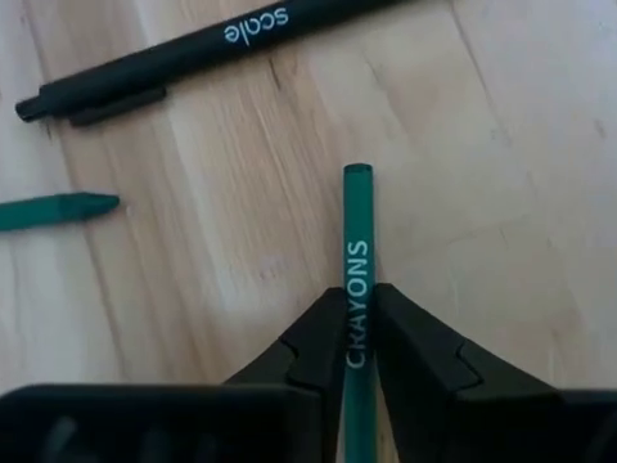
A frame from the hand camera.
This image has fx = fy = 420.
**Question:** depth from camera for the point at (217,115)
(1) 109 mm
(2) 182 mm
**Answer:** (1) 109 mm

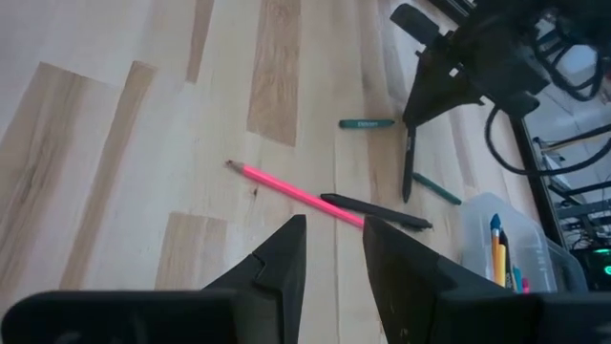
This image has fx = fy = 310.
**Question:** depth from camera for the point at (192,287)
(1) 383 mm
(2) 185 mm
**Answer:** (2) 185 mm

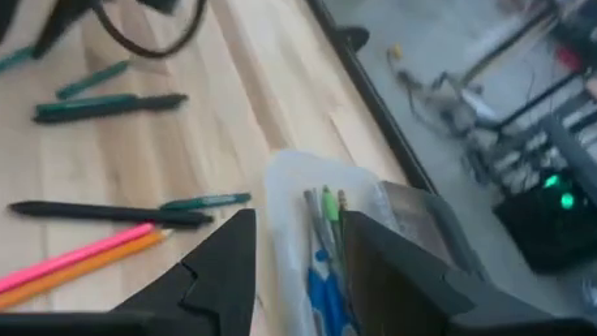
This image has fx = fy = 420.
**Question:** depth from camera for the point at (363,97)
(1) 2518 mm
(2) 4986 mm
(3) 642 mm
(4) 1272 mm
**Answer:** (3) 642 mm

